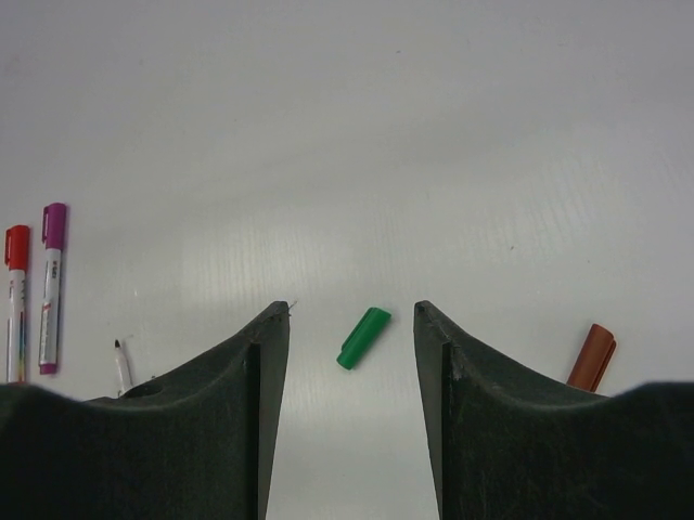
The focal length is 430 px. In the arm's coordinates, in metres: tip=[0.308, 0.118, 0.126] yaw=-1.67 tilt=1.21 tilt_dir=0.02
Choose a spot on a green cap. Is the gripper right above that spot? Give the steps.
Green cap: pixel (376, 319)
Going straight down, the gripper lands at: (411, 344)
Gap right in the image ≈ -0.019 m
Gap up in the image ≈ 0.015 m
Image right, in the arm's axes = (cos(yaw), sin(yaw)) = (cos(-1.67), sin(-1.67)) = (-0.099, -0.995)
Image up, in the arm's axes = (-sin(yaw), cos(yaw)) = (0.995, -0.099)
Move = gap right * image right + gap up * image up = -0.019 * (-0.099, -0.995) + 0.015 * (0.995, -0.099) = (0.017, 0.017) m
Target = tip + move = (0.308, 0.118) + (0.017, 0.017) = (0.325, 0.135) m
Distance to move = sqrt(0.017^2 + 0.017^2) = 0.024 m
Lined up (within 0.02 m)? 0.024 >= 0.02, so no
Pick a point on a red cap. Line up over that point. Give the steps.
Red cap: pixel (17, 233)
Going straight down, the gripper lands at: (411, 344)
Gap right in the image ≈ -0.326 m
Gap up in the image ≈ 0.104 m
Image right, in the arm's axes = (cos(yaw), sin(yaw)) = (cos(-1.67), sin(-1.67)) = (-0.099, -0.995)
Image up, in the arm's axes = (-sin(yaw), cos(yaw)) = (0.995, -0.099)
Move = gap right * image right + gap up * image up = -0.326 * (-0.099, -0.995) + 0.104 * (0.995, -0.099) = (0.136, 0.314) m
Target = tip + move = (0.308, 0.118) + (0.136, 0.314) = (0.444, 0.432) m
Distance to move = sqrt(0.136^2 + 0.314^2) = 0.342 m
Lined up to begin with (within 0.02 m)? 0.342 >= 0.02, so no
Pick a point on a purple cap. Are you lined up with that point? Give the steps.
Purple cap: pixel (56, 211)
Going straight down, the gripper lands at: (411, 344)
Gap right in the image ≈ -0.288 m
Gap up in the image ≈ 0.119 m
Image right, in the arm's axes = (cos(yaw), sin(yaw)) = (cos(-1.67), sin(-1.67)) = (-0.099, -0.995)
Image up, in the arm's axes = (-sin(yaw), cos(yaw)) = (0.995, -0.099)
Move = gap right * image right + gap up * image up = -0.288 * (-0.099, -0.995) + 0.119 * (0.995, -0.099) = (0.147, 0.275) m
Target = tip + move = (0.308, 0.118) + (0.147, 0.275) = (0.455, 0.393) m
Distance to move = sqrt(0.147^2 + 0.275^2) = 0.312 m
Lined up (within 0.02 m)? 0.312 >= 0.02, so no
